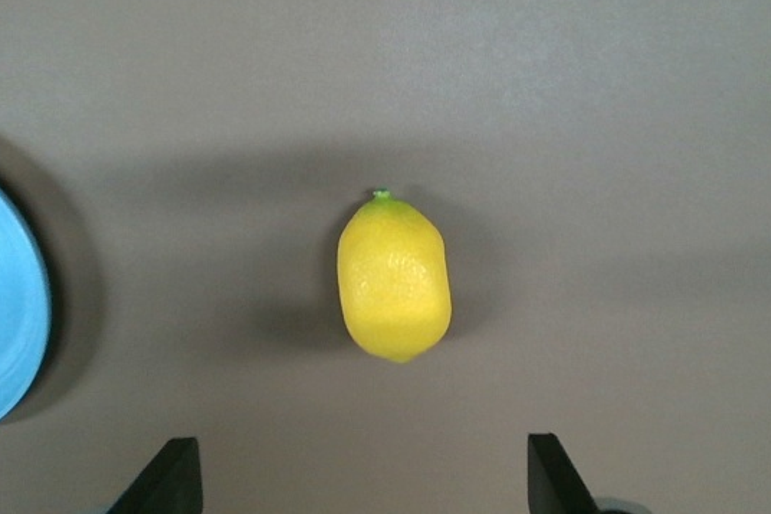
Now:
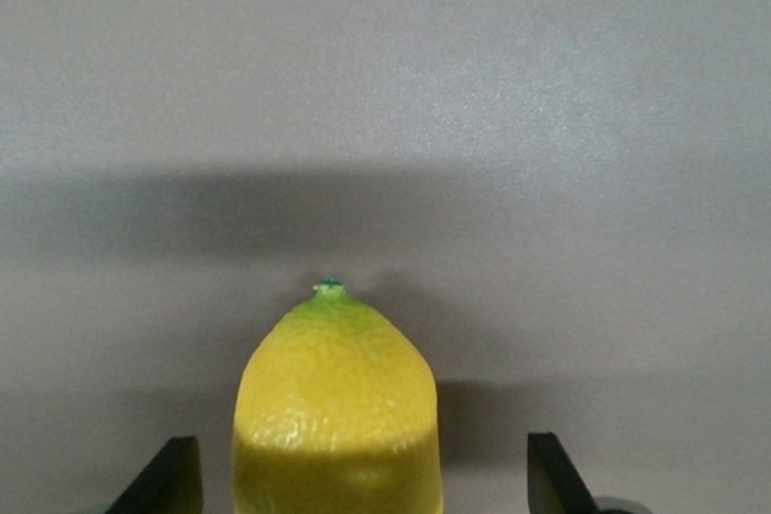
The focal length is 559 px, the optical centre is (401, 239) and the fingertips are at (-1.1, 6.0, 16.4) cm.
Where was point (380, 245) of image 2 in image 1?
[407, 170]
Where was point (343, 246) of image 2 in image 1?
[385, 171]
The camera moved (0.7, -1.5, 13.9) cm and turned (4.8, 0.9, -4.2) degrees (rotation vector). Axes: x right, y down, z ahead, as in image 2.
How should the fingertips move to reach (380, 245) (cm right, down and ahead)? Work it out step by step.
In image 1: (407, 170)
Lens distortion: small
With the camera's turn undone = (407, 170) rotated by (-4.8, -0.9, 4.2) degrees = (402, 217)
Disparity in y = 217 - 245 = -28 px
Pixels from centre = 217 - 239 = -22 px
Depth = (focal length * move down - pixels from centre * move ahead) / disparity = (559 * (-1.5) - (-22) * 13.9) / (-28) = (-838.5 - (-305.8)) / (-28) = -532.7 / (-28) = 19.0 cm
Right of the camera = (x - centre x) * depth / focal length = (380 - 401) * 19.0 / 559 = -0.7 cm
Down from the camera = (y - centre y) * depth / focal length = (245 - 239) * 19.0 / 559 = 0.2 cm
From the fingertips = (right, down, depth) - fingertips = (-0.7, 0.2, 19.0) - (-1.1, 6.0, 16.4) = (0.4, -5.8, 2.6) cm
Would the fingertips close on that exact spot? no
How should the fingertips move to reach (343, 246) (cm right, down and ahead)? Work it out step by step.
In image 1: (385, 171)
Lens distortion: small
With the camera's turn undone = (385, 171) rotated by (-4.8, -0.9, 4.2) degrees = (380, 217)
Disparity in x = 380 - 343 = 37 px
Pixels from centre = 380 - 401 = -21 px
Depth = (focal length * move right - pixels from centre * move ahead) / disparity = (559 * 0.7 - (-21) * 13.9) / 37 = (391.3 - (-291.9)) / 37 = 683.2 / 37 = 18.5 cm
Right of the camera = (x - centre x) * depth / focal length = (343 - 401) * 18.5 / 559 = -1.9 cm
Down from the camera = (y - centre y) * depth / focal length = (246 - 239) * 18.5 / 559 = 0.2 cm
From the fingertips = (right, down, depth) - fingertips = (-1.9, 0.2, 18.5) - (-1.1, 6.0, 16.4) = (-0.8, -5.8, 2.1) cm
Would the fingertips close on that exact spot? no
